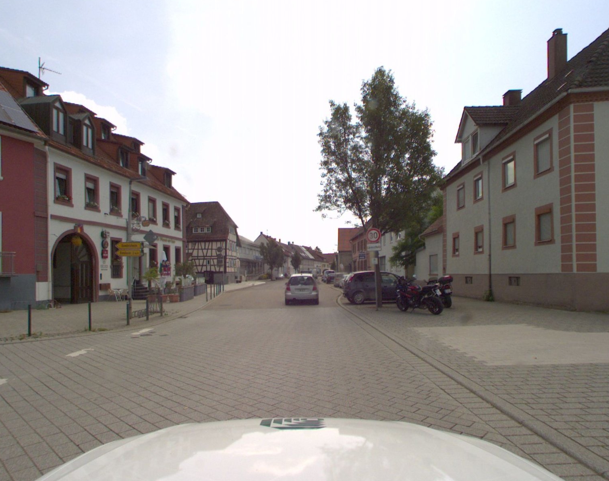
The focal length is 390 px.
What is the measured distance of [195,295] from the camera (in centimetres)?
2890

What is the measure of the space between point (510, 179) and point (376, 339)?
1270 centimetres

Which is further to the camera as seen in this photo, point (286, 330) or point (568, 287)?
point (568, 287)

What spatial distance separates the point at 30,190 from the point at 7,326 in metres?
8.34

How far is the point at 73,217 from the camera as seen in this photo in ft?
65.7

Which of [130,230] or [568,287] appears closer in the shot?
[568,287]

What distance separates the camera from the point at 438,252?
88.7 ft

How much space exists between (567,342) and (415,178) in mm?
10155

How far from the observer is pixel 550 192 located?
14.8m

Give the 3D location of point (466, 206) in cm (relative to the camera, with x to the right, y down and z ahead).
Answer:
(899, -179, 2251)

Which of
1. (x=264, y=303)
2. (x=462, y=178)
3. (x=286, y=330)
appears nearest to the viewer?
(x=286, y=330)

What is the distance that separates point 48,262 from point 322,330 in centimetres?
1472

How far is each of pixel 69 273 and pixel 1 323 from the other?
11.2 meters

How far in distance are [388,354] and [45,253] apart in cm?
1752

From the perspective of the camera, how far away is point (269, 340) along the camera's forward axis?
8.91 meters

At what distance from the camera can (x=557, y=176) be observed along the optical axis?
1440cm

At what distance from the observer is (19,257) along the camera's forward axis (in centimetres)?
1667

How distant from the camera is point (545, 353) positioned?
23.0 ft

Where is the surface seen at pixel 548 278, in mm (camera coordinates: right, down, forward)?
(8935, 1415, 14750)

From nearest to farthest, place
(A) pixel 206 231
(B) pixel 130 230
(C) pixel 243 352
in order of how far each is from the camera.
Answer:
1. (C) pixel 243 352
2. (B) pixel 130 230
3. (A) pixel 206 231

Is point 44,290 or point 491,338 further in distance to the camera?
point 44,290

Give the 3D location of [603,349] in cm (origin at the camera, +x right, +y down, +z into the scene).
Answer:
(547, 198, 731)

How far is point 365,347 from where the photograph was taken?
320 inches
